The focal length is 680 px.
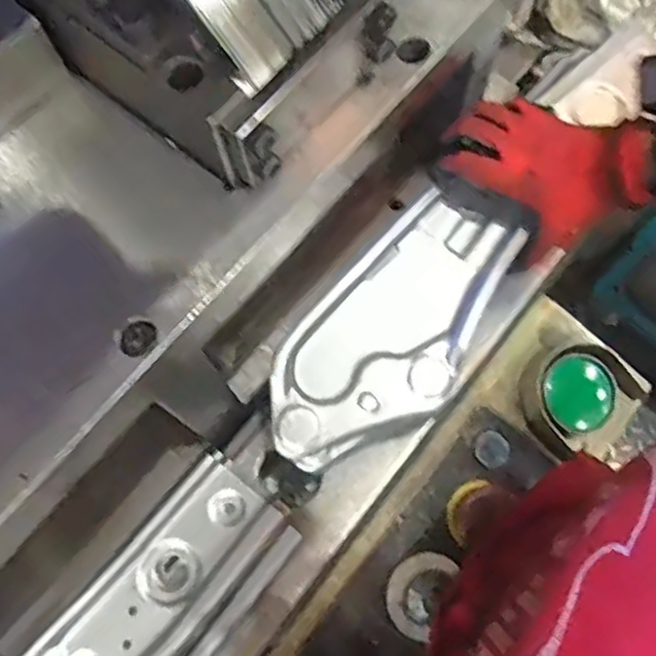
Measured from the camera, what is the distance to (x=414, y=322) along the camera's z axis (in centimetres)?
62.1

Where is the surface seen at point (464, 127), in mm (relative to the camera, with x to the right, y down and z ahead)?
(99, -144, 483)

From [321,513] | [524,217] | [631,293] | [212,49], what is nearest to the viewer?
[212,49]

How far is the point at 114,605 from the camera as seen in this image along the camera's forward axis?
49.7 cm

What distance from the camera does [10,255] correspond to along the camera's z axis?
40.2 centimetres

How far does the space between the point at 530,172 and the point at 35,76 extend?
1.018ft

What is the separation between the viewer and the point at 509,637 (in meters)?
0.262

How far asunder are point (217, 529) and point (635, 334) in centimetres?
131.3

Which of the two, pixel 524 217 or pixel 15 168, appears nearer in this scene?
pixel 15 168

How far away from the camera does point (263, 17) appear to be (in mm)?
349

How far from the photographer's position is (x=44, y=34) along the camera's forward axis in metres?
0.388

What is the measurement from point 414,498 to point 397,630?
104 mm

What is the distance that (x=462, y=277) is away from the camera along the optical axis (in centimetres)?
60.2

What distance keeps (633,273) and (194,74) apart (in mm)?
1330

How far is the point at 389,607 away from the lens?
55.8cm

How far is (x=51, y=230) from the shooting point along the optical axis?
1.331 ft

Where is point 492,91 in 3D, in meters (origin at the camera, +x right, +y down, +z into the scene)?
(0.159, -0.227, 0.646)

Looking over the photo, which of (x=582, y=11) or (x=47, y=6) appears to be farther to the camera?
(x=582, y=11)

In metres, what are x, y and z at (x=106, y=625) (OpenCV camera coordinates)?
(-0.152, 0.207, 0.493)

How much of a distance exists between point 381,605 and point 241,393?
20.8cm

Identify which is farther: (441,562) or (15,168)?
(441,562)

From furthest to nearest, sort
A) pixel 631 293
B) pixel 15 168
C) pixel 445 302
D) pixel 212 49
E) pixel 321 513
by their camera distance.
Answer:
pixel 631 293, pixel 445 302, pixel 321 513, pixel 15 168, pixel 212 49

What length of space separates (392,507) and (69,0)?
42.8cm
